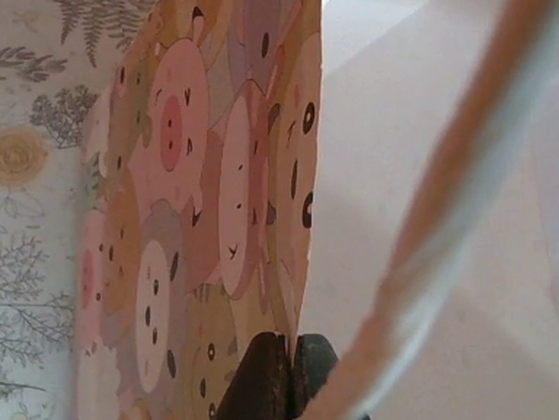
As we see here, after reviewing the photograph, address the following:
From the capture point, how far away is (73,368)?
1.119 feet

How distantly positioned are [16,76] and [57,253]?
0.123m

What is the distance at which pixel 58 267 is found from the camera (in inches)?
13.91

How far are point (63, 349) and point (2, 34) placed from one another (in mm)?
214

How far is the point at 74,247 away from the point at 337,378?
31.3 cm

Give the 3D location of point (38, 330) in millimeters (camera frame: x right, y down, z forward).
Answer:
(-144, 71, 343)

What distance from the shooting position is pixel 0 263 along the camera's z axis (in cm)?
34.5

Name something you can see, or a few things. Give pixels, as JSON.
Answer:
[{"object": "patterned wall", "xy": [205, 196]}]

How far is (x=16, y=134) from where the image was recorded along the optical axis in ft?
1.197

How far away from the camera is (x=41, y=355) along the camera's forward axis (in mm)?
340

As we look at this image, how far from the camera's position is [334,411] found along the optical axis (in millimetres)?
68

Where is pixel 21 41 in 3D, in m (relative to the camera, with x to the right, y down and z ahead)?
(-0.178, -0.115, 0.380)

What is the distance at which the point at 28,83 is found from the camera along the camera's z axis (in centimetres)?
37.4

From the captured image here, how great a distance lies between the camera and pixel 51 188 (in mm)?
363
